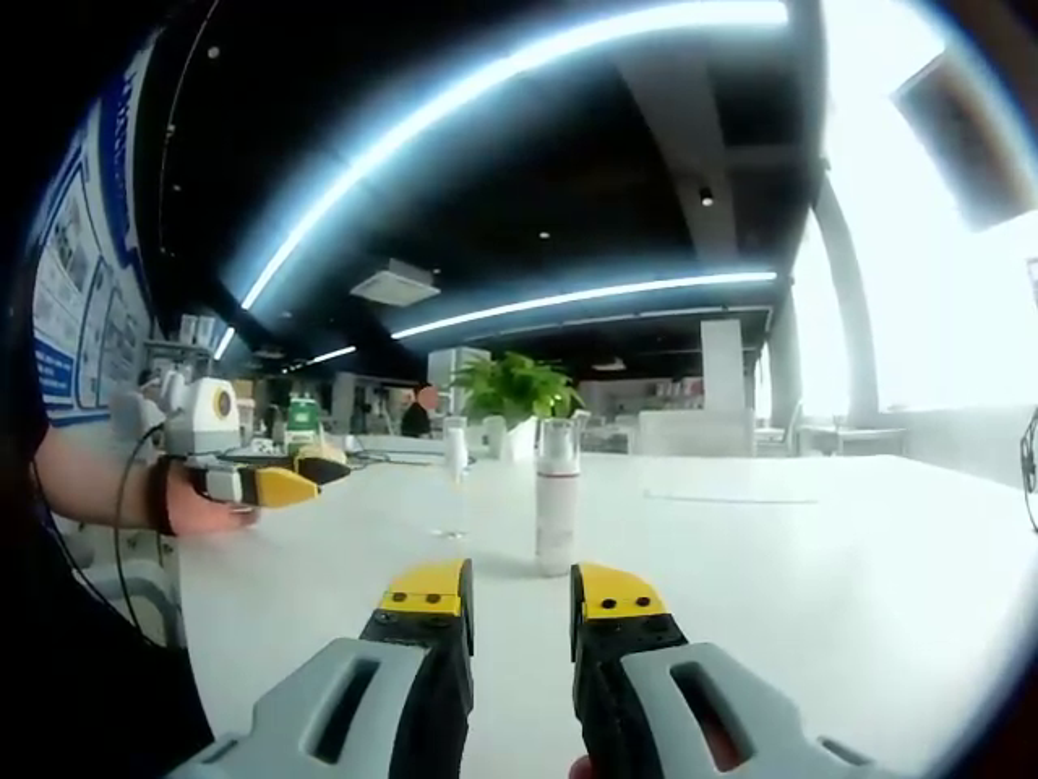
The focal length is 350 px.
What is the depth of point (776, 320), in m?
4.05
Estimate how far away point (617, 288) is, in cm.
390.1
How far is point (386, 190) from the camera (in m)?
2.34
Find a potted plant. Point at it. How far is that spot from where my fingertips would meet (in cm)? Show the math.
Where the fingertips would meet: pixel (561, 541), depth ≈ 12.8 cm
Potted plant: pixel (513, 390), depth ≈ 94.7 cm
Forward = object depth − fingertip depth = 94.7 − 12.8 = 81.9 cm
Right of the fingertips ≈ -6.5 cm
Down from the fingertips ≈ -8.4 cm
Distance = √(forward² + right² + down²) = √(81.9² + (-6.5)² + (-8.4)²) = 82.6 cm
